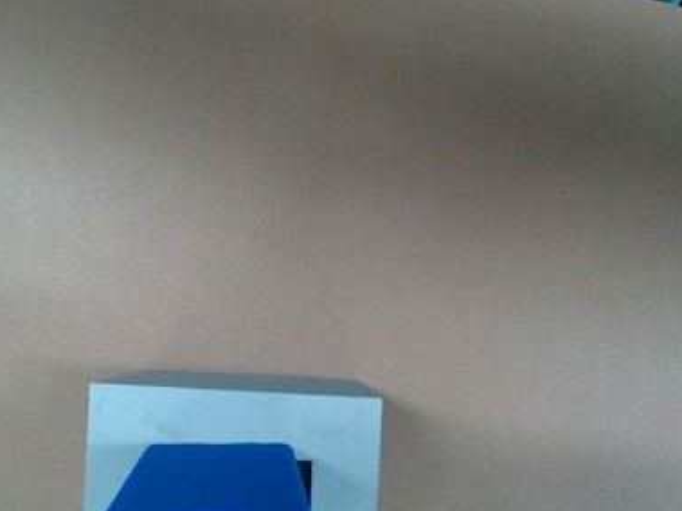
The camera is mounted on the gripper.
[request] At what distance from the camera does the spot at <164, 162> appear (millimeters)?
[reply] It's 292 millimeters away.
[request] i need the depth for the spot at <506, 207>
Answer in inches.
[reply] About 12 inches.
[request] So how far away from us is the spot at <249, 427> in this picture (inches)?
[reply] About 8 inches.
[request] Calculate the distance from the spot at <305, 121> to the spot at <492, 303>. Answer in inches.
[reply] approx 4 inches
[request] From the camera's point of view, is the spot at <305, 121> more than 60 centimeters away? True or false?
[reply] False.
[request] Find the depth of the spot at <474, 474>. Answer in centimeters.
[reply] I'd say 29 centimeters.
